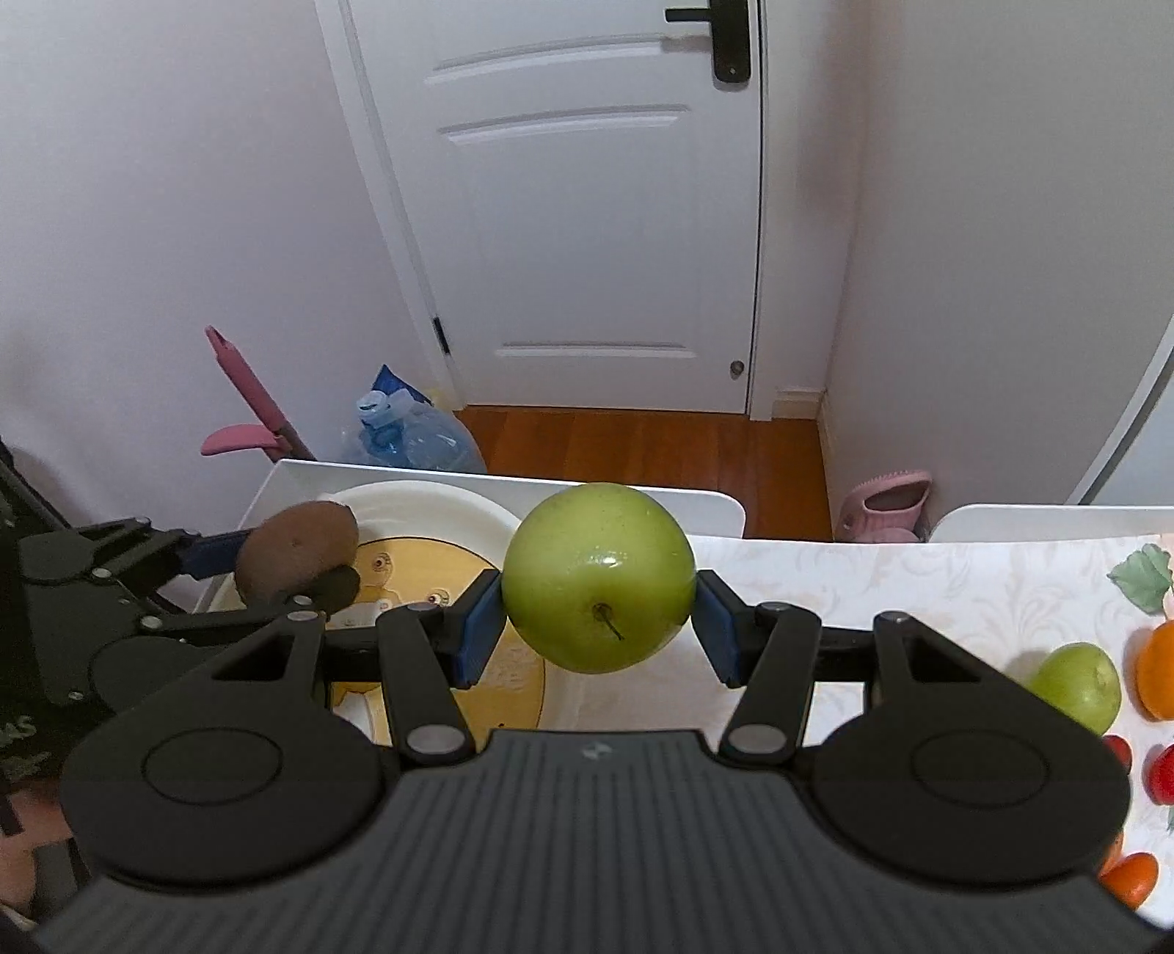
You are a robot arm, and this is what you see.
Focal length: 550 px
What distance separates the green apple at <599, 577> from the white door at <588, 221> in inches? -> Roughly 41.6 inches.
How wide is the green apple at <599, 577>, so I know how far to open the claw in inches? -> About 1.8 inches.
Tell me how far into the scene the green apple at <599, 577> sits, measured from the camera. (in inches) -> Roughly 4.5 inches from the viewpoint.
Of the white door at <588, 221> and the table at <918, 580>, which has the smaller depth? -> I'd say the table.
